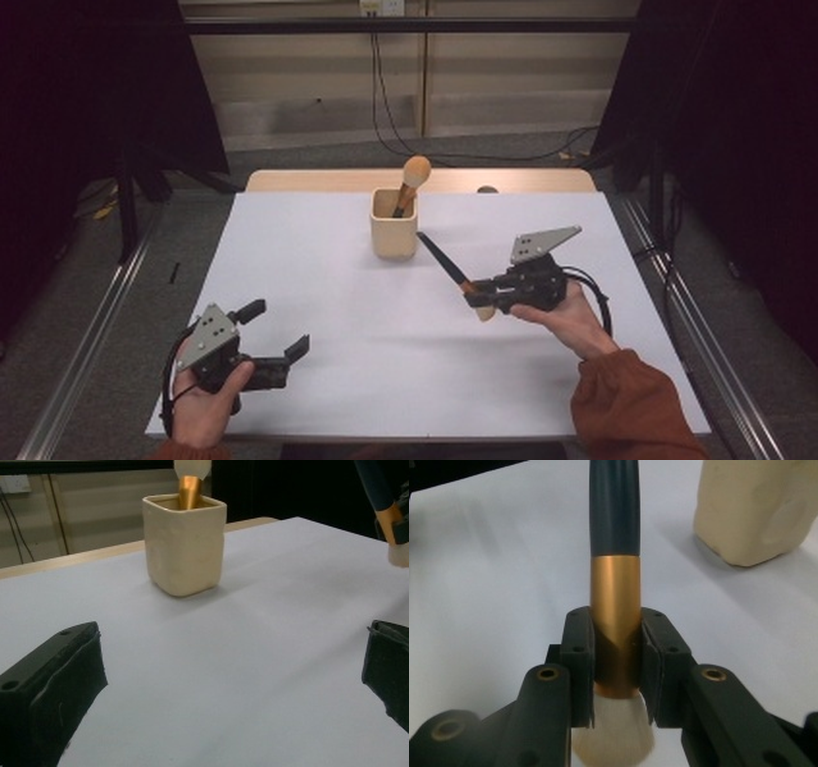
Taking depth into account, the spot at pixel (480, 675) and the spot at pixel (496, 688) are 2.0 cm apart.
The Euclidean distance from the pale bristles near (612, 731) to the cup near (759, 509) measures 20.7 cm.
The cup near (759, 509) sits 21.6 cm from the camera.
